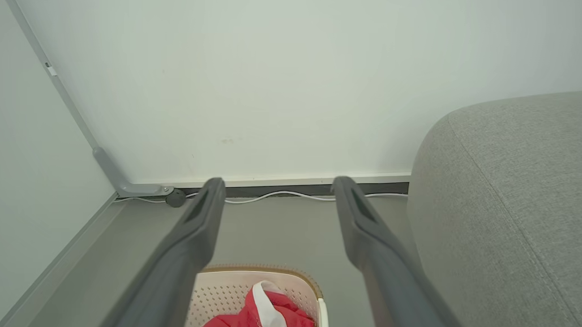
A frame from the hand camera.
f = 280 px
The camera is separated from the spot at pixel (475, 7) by 509mm.
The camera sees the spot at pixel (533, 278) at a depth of 236mm.
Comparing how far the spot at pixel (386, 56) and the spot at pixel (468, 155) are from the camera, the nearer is the spot at pixel (468, 155).
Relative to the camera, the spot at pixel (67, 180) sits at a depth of 669mm.
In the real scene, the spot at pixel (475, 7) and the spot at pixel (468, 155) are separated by 319mm, point to point.
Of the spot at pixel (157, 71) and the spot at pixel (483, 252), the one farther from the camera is the spot at pixel (157, 71).
